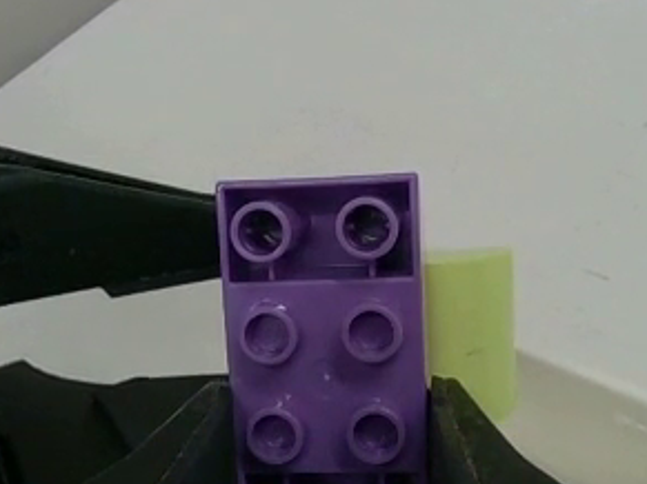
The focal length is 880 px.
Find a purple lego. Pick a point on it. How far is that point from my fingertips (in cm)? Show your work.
Where the fingertips would meet: at (335, 401), depth: about 14.9 cm
Purple lego: at (321, 254), depth: about 14.4 cm
Ahead = object depth - fingertip depth = 14.4 - 14.9 = -0.5 cm
Right of the fingertips: about -0.2 cm
Down from the fingertips: about -2.5 cm
Total distance = sqrt(ahead^2 + right^2 + down^2) = sqrt((-0.5)^2 + (-0.2)^2 + (-2.5)^2) = 2.6 cm
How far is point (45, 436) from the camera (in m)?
0.180
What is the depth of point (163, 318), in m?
0.397
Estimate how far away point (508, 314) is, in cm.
17.2
